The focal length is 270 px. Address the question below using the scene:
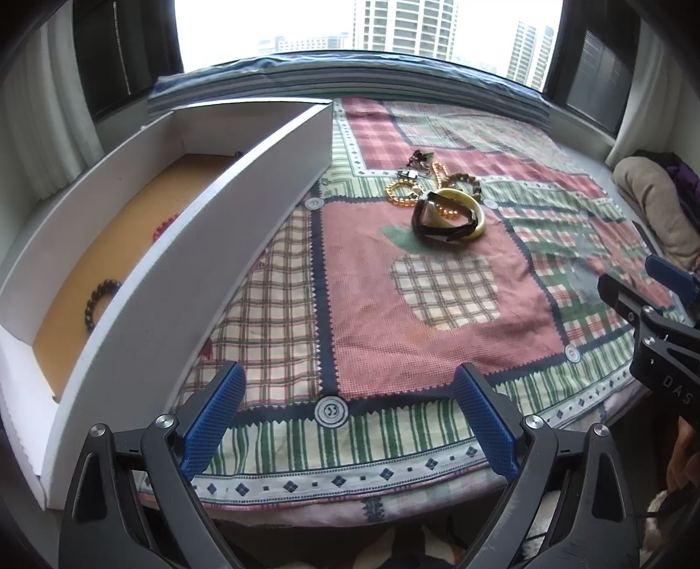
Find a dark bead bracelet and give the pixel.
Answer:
(101, 300)

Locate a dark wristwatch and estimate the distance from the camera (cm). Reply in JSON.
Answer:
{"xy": [438, 218], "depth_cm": 28.0}

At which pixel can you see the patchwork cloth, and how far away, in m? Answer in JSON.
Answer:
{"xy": [393, 328], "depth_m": 0.223}

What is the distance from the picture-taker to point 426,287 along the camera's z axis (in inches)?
9.85

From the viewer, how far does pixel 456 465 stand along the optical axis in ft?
0.517

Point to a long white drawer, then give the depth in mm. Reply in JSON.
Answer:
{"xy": [245, 210], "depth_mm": 213}

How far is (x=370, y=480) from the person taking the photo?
15.3cm

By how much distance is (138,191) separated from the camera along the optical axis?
0.341 metres

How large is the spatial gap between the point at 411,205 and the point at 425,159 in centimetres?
13.0

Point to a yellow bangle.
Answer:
(472, 205)

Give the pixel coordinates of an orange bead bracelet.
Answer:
[400, 190]

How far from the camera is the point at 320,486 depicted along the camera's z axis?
14.9 centimetres

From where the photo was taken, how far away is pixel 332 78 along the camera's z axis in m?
0.515

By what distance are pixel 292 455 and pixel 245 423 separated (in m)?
0.041

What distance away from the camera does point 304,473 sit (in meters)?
0.151

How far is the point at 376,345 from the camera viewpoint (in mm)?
211

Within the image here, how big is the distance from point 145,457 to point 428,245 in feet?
0.954

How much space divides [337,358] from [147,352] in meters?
0.141

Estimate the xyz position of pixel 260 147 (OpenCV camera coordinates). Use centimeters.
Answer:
(-7.7, -12.6, 20.8)

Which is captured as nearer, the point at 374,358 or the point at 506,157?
the point at 374,358

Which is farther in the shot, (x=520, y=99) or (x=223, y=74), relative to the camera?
(x=520, y=99)

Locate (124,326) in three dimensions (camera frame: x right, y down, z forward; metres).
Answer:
(-0.131, 0.021, 0.118)

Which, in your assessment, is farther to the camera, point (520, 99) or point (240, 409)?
point (520, 99)
